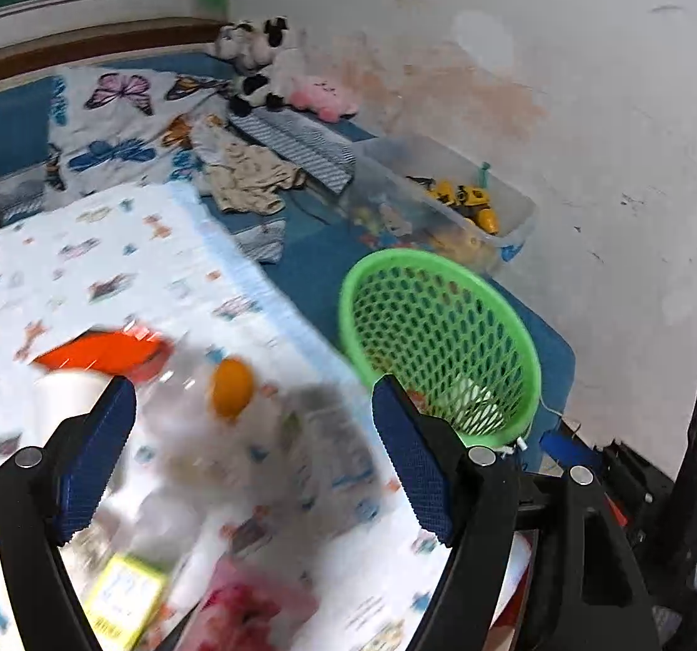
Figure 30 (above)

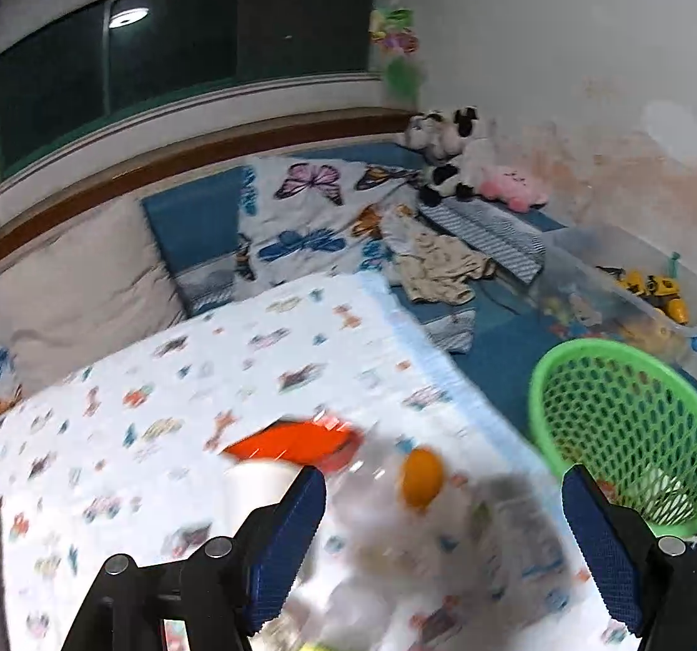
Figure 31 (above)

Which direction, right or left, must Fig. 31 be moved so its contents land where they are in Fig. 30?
Left.
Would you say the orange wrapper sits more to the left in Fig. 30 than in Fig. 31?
Yes.
